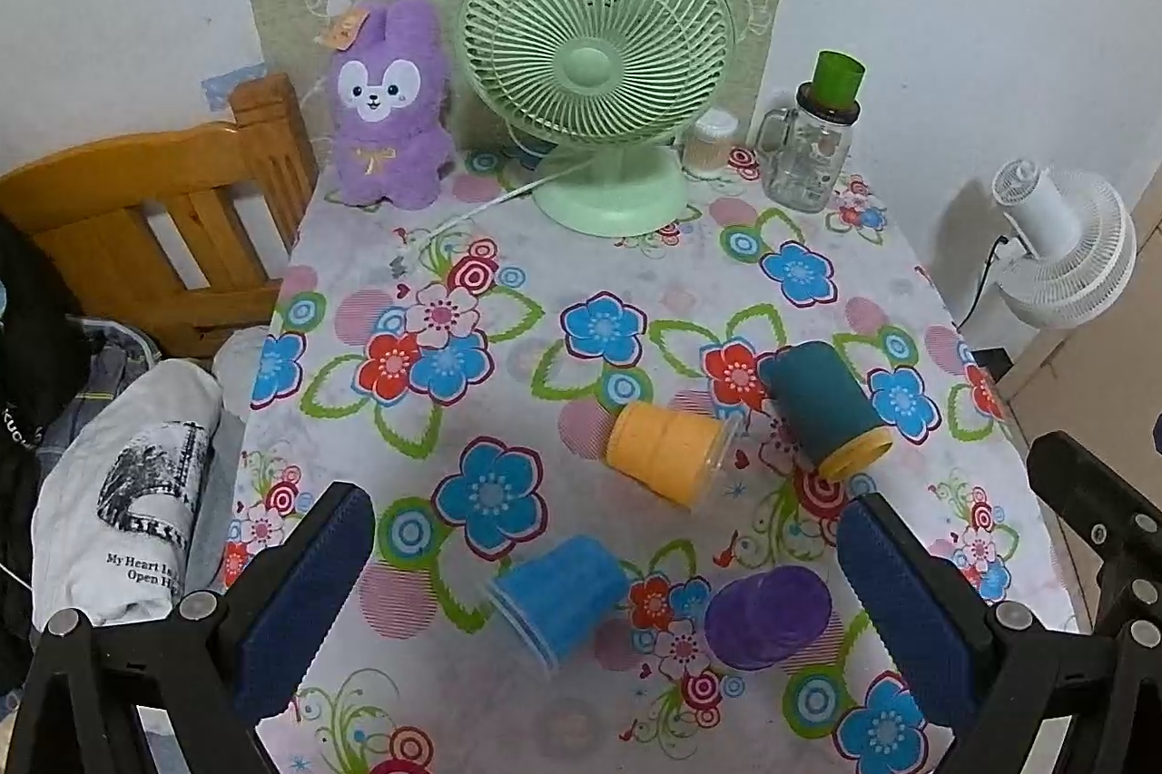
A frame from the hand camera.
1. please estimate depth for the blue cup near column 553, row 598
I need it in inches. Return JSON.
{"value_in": 11.7}
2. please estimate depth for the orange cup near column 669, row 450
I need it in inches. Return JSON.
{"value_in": 14.3}
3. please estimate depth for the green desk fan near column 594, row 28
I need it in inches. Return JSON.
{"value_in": 14.0}
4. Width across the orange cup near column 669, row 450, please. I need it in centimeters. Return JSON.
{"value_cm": 7.7}
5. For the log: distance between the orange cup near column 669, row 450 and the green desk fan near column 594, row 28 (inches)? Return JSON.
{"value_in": 11.8}
